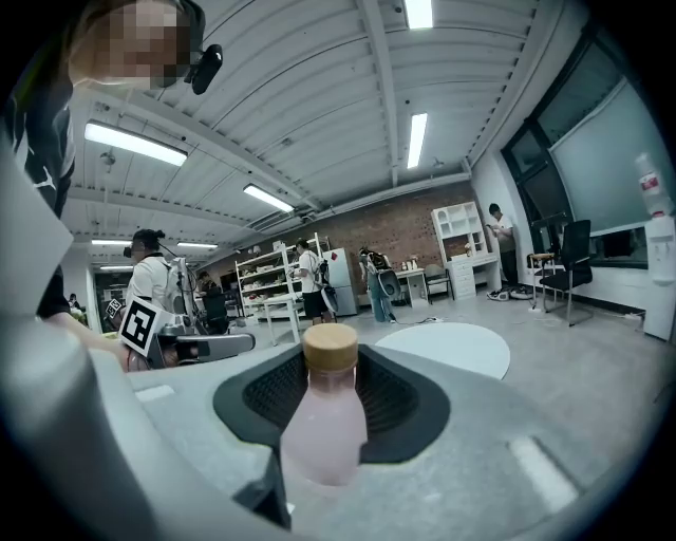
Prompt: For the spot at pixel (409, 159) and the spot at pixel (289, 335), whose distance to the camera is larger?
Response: The spot at pixel (289, 335)

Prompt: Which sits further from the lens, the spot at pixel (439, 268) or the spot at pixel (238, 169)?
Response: The spot at pixel (439, 268)

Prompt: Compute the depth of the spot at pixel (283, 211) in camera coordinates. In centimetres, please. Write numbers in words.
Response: Three hundred sixty-seven centimetres

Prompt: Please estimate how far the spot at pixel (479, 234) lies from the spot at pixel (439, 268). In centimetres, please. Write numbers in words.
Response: One hundred twenty-two centimetres

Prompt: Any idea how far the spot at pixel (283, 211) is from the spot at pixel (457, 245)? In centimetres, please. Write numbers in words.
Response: Four hundred thirteen centimetres

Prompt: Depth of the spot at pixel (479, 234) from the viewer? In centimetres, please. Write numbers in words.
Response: Two hundred eighty centimetres

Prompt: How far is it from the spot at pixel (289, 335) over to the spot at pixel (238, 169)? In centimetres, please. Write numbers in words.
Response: Three hundred one centimetres

